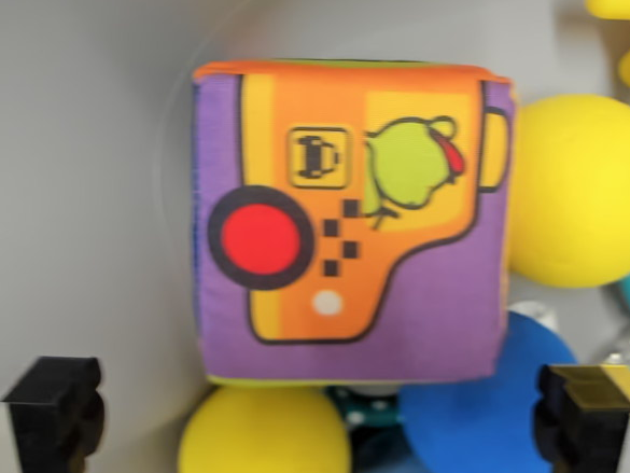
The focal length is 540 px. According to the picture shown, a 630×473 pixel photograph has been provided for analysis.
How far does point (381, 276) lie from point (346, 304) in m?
0.011

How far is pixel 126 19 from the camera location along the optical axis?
0.493ft

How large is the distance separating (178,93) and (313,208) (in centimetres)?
8.0

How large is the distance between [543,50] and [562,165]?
0.206 ft

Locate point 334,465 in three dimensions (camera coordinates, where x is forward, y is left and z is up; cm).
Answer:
(19.0, -0.7, -7.9)

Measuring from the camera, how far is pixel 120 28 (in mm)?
151

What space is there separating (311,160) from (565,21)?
0.123 meters

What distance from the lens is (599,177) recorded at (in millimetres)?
146

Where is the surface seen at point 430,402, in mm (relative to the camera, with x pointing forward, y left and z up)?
(169, -36, -51)

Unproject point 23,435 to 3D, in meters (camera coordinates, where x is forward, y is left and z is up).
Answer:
(0.092, 0.048, -0.033)

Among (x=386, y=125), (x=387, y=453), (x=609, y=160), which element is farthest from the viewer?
(x=387, y=453)

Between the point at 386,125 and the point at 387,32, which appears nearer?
the point at 386,125

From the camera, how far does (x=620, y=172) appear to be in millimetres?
146

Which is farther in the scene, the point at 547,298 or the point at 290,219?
the point at 547,298

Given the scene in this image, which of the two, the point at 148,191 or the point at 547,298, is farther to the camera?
the point at 547,298

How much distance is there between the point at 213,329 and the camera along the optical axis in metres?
0.135

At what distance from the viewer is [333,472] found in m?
0.190

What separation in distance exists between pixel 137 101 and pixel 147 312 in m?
0.068

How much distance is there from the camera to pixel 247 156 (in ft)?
0.401

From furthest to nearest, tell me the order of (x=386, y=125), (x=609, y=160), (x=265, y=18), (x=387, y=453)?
1. (x=387, y=453)
2. (x=265, y=18)
3. (x=609, y=160)
4. (x=386, y=125)

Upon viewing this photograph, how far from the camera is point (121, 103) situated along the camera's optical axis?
16.7cm

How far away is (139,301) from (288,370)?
0.067 m

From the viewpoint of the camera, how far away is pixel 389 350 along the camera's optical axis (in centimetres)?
13.6
